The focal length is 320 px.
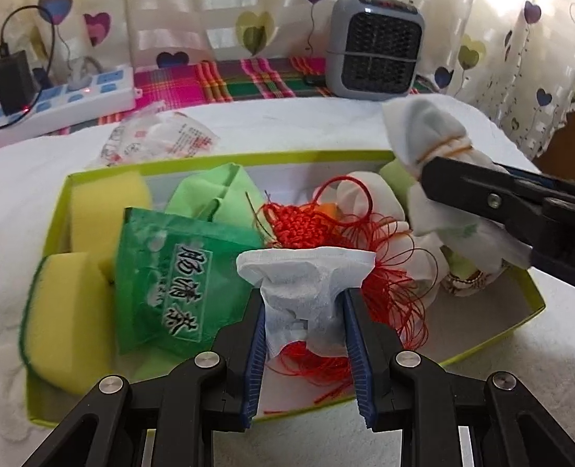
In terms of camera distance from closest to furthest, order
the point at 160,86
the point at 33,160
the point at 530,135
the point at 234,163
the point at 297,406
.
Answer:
the point at 297,406, the point at 234,163, the point at 33,160, the point at 160,86, the point at 530,135

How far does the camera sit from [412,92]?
42.6cm

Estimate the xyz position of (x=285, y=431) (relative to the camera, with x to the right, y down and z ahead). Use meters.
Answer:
(-0.002, 0.094, 0.132)

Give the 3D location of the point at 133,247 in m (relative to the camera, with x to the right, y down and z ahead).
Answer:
(-0.074, 0.008, 0.142)

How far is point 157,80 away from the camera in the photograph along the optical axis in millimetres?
361

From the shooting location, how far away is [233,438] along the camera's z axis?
0.127 m

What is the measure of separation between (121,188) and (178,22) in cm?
29.8

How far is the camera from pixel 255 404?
0.077 meters

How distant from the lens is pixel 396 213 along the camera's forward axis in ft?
0.583

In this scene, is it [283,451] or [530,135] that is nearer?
[283,451]

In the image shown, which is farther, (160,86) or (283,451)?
(160,86)

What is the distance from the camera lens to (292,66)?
1.389 feet

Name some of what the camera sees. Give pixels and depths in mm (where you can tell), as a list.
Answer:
- lime-green open box (60, 221): 153 mm
- red knotted cord (305, 226)
- crumpled clear wrapper (159, 137)
- light green cloth (211, 195): 177 mm
- green tea packet (172, 278): 142 mm
- white tissue pack (300, 278): 116 mm

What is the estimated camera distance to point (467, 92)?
0.581 metres

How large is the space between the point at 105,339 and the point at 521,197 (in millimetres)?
180

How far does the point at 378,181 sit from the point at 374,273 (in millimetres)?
62

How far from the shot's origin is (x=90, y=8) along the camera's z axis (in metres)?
0.274

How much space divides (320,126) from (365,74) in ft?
0.345
